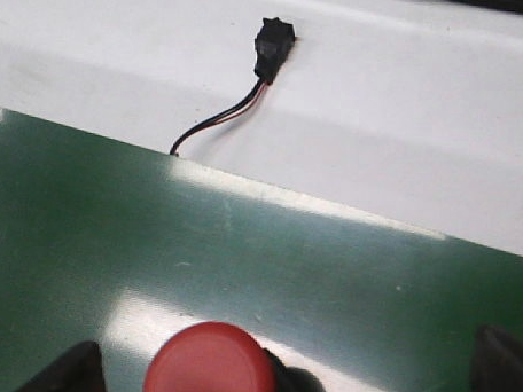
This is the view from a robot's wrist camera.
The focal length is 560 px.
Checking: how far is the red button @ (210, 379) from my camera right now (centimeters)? 16cm or so.
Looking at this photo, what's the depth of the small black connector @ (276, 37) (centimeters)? Roughly 35cm.
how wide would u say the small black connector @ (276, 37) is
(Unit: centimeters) Something like 2cm.
